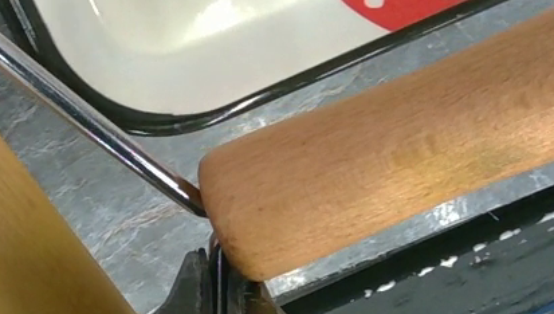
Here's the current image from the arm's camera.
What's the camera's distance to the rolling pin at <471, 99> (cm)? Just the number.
10.5
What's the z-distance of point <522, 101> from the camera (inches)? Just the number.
4.1
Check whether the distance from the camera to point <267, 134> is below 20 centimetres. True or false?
true
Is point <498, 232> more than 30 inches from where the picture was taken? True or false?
false
